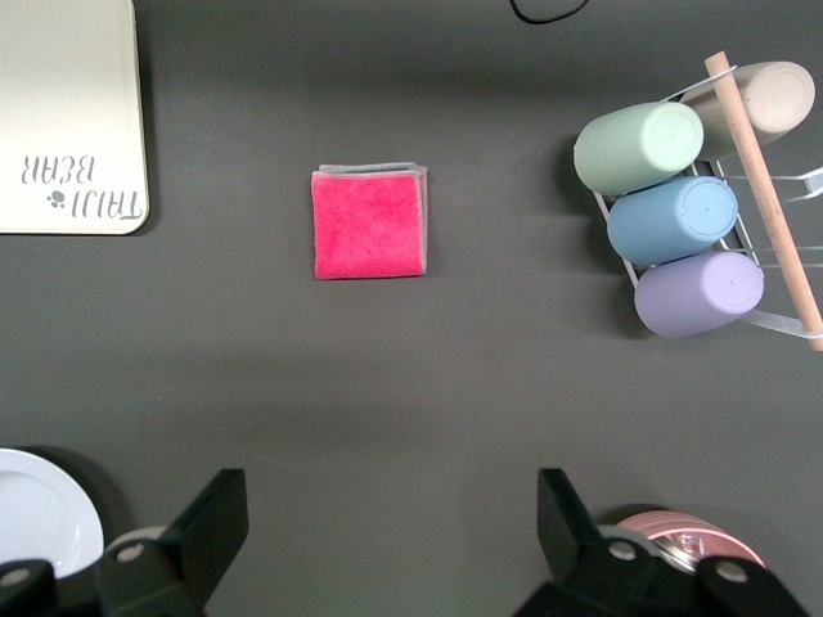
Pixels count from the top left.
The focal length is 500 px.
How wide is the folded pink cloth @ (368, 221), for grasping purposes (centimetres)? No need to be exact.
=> approx. 12 cm
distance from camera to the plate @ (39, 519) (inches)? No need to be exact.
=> approx. 24 in
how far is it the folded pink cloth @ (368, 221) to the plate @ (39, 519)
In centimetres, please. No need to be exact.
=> approx. 55 cm
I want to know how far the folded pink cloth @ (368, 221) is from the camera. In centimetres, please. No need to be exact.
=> approx. 53 cm
